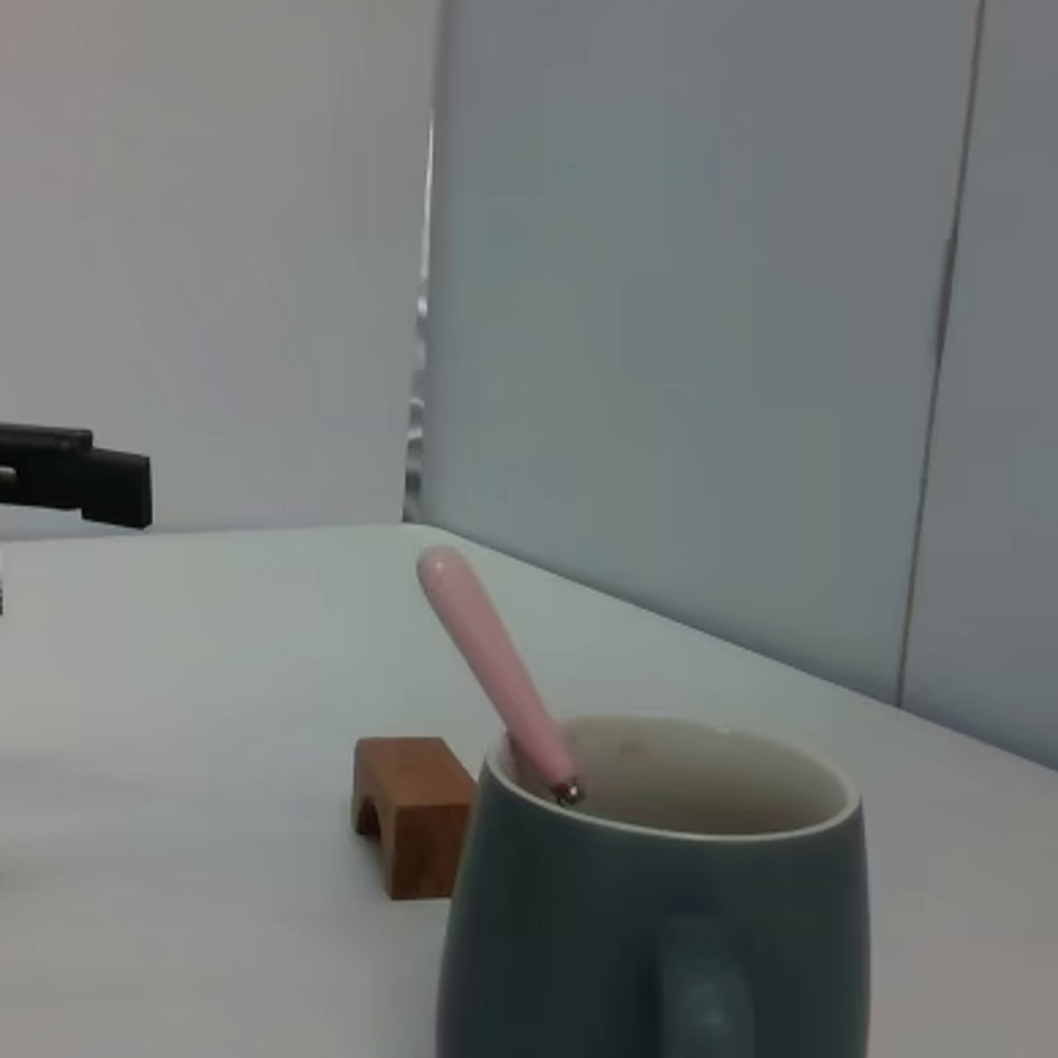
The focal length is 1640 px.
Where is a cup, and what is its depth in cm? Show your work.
Position in the image: (654, 980)
Edge pixels: (444, 957), (866, 957)
Size in pixels = 866 - 444 = 422 px
Actual size ≈ 8.8 cm
Distance = focal length * actual size / size in pixels = 1640 * 8.8 / 422 = 34.2 cm
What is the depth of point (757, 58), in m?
0.784
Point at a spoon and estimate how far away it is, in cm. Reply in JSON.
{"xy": [490, 667], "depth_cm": 36.2}
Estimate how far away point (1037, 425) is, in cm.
67.0
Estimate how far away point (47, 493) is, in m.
0.498
